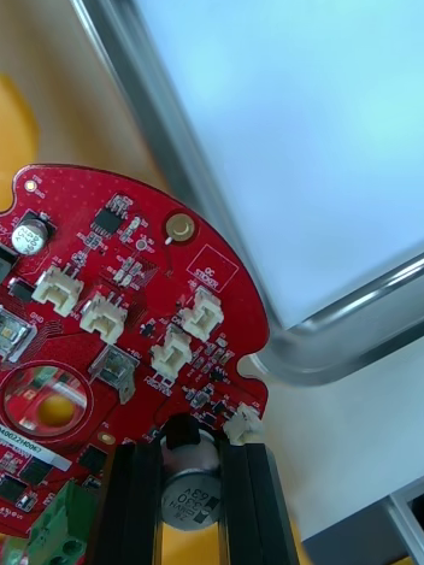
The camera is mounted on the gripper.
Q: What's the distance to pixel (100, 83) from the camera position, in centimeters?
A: Approx. 19.7cm.
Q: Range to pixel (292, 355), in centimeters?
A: Approx. 25.2cm.
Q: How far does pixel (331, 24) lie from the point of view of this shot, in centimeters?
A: Approx. 20.5cm.
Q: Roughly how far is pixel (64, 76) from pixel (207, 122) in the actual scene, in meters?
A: Approx. 0.066m.
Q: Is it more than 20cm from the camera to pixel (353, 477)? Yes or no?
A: Yes.
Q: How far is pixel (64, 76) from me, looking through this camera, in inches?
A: Approx. 7.6in.
